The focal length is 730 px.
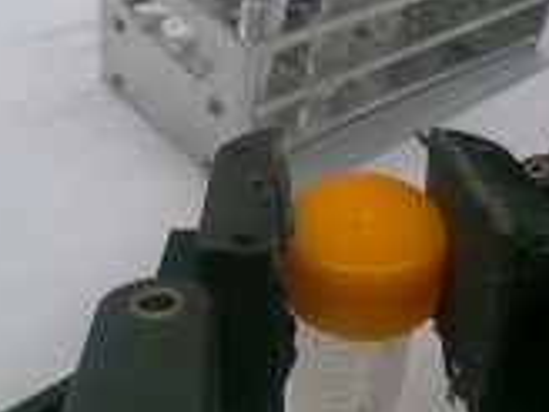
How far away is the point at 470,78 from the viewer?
40.3 cm

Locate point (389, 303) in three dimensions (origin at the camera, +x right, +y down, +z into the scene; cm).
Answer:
(1.4, 1.2, 9.1)

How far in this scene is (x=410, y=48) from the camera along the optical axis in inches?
13.21

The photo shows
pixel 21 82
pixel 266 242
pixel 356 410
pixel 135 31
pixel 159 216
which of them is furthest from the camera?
pixel 21 82

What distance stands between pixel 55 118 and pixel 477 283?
0.910 feet

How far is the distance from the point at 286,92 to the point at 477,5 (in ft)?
0.440

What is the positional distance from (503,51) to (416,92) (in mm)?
74

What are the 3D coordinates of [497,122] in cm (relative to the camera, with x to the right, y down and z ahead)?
(11.5, -4.4, 37.4)

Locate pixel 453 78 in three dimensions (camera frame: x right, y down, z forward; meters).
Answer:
(0.099, -0.070, 0.397)

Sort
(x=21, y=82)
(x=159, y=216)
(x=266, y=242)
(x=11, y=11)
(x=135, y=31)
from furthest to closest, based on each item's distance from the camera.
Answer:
(x=11, y=11) → (x=21, y=82) → (x=135, y=31) → (x=159, y=216) → (x=266, y=242)

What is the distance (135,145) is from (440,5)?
0.157m

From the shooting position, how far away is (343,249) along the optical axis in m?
0.091

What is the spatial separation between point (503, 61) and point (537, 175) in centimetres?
29.8

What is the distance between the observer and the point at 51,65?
0.357m

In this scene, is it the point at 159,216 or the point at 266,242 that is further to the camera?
the point at 159,216

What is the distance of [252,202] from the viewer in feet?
0.279

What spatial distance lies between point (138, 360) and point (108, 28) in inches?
11.40

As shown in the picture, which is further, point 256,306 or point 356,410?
point 356,410

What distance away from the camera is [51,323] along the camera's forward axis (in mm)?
248

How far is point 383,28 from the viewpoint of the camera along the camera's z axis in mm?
316

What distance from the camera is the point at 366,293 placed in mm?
90

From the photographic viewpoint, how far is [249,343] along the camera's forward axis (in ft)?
0.257

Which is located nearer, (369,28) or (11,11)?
(369,28)
